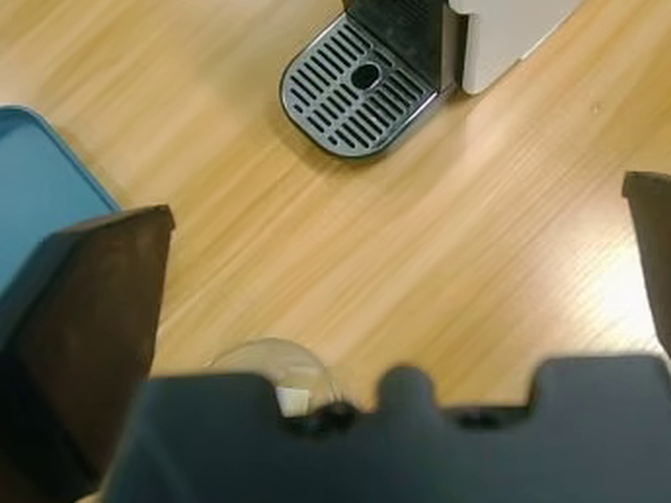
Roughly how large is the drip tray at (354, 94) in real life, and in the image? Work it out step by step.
Physical size ≈ 8.3 cm
Edge pixels: (306, 48), (397, 139)
Size in pixels = √((397 − 306)² + (139 − 48)²) = 129 px
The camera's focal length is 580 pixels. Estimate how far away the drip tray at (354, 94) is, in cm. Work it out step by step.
Distance = focal length × physical size ÷ size in pixels = 580 × 8.3 ÷ 129 = 37.3 cm
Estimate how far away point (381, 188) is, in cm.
36.8
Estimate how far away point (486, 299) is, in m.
0.349
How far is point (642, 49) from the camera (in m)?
0.378
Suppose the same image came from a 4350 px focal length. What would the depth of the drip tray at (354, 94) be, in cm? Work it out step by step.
Distance = focal length × physical size ÷ size in pixels = 4350 × 8.3 ÷ 129 = 279.9 cm
